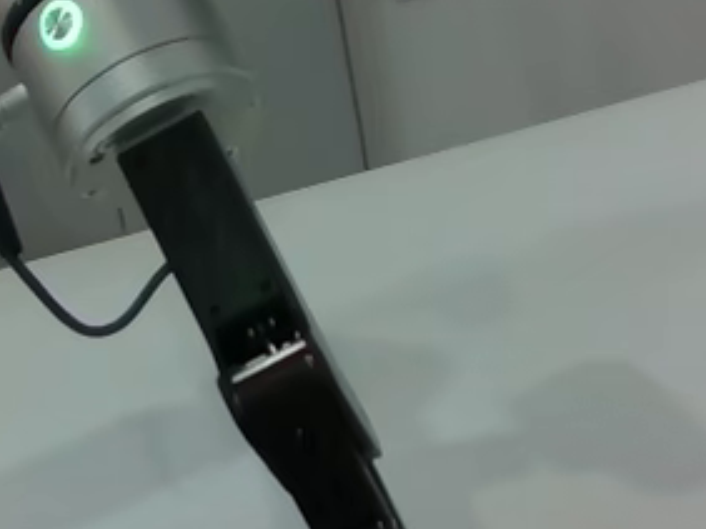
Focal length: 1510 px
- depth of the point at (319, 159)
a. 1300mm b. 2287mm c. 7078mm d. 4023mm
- b
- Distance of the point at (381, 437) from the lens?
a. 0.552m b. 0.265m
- a
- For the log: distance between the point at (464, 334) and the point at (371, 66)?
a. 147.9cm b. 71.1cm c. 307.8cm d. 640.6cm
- a
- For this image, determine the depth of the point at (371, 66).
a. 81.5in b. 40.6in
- a
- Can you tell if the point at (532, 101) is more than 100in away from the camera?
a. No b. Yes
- a
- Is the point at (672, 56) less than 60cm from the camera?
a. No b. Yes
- a
